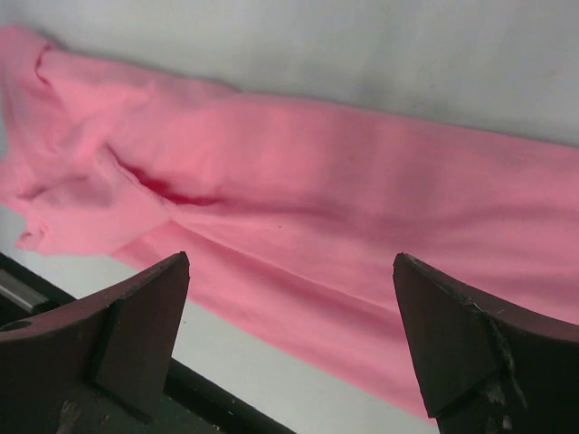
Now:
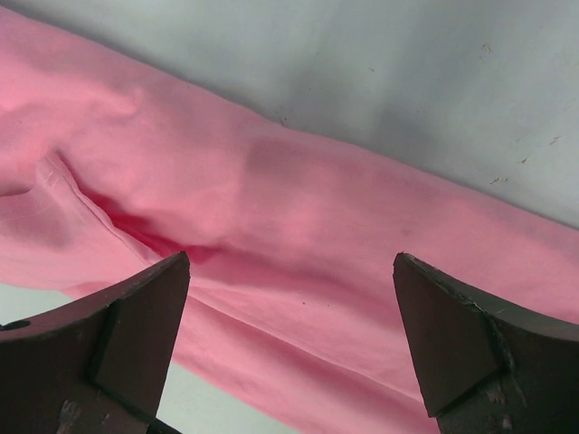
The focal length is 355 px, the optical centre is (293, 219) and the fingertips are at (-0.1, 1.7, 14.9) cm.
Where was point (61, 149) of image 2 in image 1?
[108, 141]
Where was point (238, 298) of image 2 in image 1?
[231, 230]
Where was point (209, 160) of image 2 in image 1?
[202, 127]
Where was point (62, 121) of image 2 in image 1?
[108, 120]
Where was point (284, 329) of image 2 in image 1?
[268, 254]
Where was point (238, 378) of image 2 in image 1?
[242, 310]
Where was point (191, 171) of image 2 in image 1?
[190, 135]
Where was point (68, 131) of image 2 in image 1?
[111, 126]
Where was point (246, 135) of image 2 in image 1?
[224, 104]
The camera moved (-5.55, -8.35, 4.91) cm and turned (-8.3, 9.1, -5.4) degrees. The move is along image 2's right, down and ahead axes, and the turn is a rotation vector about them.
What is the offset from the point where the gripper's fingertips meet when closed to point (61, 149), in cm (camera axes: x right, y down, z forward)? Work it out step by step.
Match in image 1: (108, 141)
Lens distortion: small
With the camera's turn undone = (108, 141) rotated by (8.3, -9.1, 5.4) degrees = (29, 50)
Shift in y = 50 - 149 = -99 px
Pixels from centre = 50 - 219 = -169 px
Depth = (focal length * move down - pixels from centre * move ahead) / shift = (355 * (-8.35) - (-169) * 4.91) / (-99) = (-2964.25 - (-829.79)) / (-99) = -2134.46 / (-99) = 21.6 cm
Right of the camera ≈ -14.4 cm
Down from the camera ≈ -4.3 cm
From the fingertips = (right, down, depth) - fingertips = (-14.4, -4.3, 21.6) - (-0.1, 1.7, 14.9) = (-14.3, -6.0, 6.7) cm
Is that point where the fingertips would close? no
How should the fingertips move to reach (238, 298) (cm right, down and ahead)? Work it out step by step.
Match in image 1: (231, 230)
Lens distortion: small
With the camera's turn undone = (231, 230) rotated by (8.3, -9.1, 5.4) degrees = (172, 169)
Shift in y = 169 - 298 = -129 px
Pixels from centre = 169 - 219 = -50 px
Depth = (focal length * move down - pixels from centre * move ahead) / shift = (355 * (-8.35) - (-50) * 4.91) / (-129) = (-2964.25 - (-245.5)) / (-129) = -2718.75 / (-129) = 21.1 cm
Right of the camera = (x - centre x) * depth / focal length = (238 - 293) * 21.1 / 355 = -3.3 cm
Down from the camera = (y - centre y) * depth / focal length = (298 - 219) * 21.1 / 355 = 4.7 cm
From the fingertips = (right, down, depth) - fingertips = (-3.3, 4.7, 21.1) - (-0.1, 1.7, 14.9) = (-3.2, 3.0, 6.2) cm
Is that point where the fingertips would close? no
